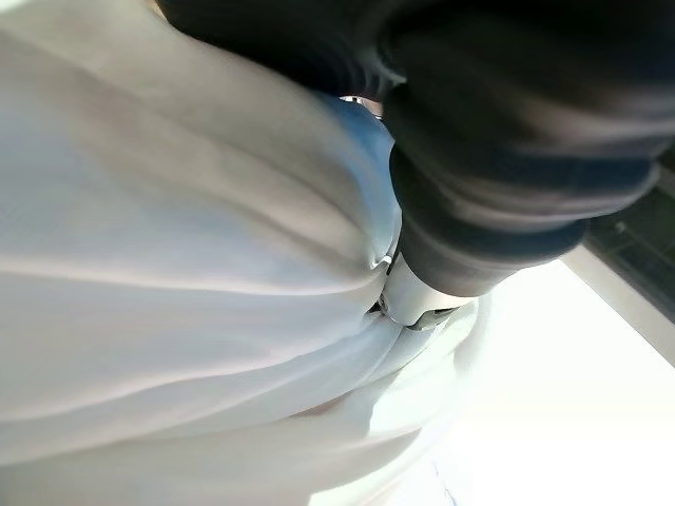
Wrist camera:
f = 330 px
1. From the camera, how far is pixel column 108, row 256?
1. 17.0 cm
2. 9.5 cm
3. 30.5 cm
2
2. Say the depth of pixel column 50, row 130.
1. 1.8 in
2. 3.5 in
2
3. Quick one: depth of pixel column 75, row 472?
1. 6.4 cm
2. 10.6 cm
2
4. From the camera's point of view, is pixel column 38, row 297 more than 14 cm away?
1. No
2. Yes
1
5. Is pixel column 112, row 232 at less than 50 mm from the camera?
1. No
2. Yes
1
